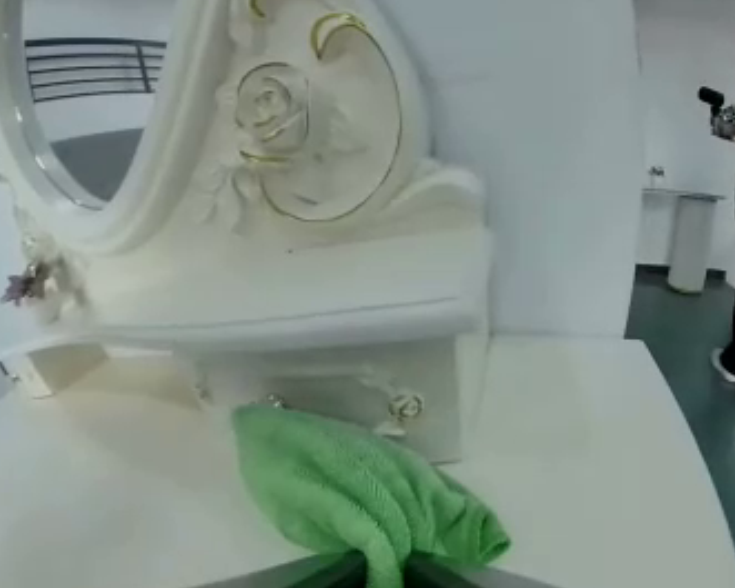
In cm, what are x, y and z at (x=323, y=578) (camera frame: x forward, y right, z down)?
(6.8, -1.4, 7.5)

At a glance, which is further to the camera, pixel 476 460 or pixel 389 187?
pixel 389 187

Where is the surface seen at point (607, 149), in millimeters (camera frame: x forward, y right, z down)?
(193, 154, -104)

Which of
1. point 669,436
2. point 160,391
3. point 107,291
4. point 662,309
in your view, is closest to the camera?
point 669,436

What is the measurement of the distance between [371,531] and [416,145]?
0.206m

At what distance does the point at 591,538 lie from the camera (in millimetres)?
92

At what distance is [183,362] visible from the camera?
0.191 metres

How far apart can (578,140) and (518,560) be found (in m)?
0.244

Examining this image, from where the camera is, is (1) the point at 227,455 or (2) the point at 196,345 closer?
(2) the point at 196,345

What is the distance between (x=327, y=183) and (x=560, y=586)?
0.831ft

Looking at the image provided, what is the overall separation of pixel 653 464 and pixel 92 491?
1.163 feet

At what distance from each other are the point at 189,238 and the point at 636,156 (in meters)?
0.363

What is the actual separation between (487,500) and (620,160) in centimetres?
23.0

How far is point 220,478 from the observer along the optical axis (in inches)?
6.71

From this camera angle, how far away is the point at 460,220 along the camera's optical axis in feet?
0.694

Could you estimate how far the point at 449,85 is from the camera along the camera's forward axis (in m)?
0.217

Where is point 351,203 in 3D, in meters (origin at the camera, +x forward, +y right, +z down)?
(0.229, -0.011, -0.061)

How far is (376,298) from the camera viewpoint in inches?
4.84

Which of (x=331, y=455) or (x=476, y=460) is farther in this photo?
(x=476, y=460)

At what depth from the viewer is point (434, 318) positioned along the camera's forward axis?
107 millimetres

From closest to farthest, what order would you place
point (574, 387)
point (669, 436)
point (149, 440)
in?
1. point (669, 436)
2. point (574, 387)
3. point (149, 440)

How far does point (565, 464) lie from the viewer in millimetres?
131

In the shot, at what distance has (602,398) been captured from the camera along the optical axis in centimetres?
16.8
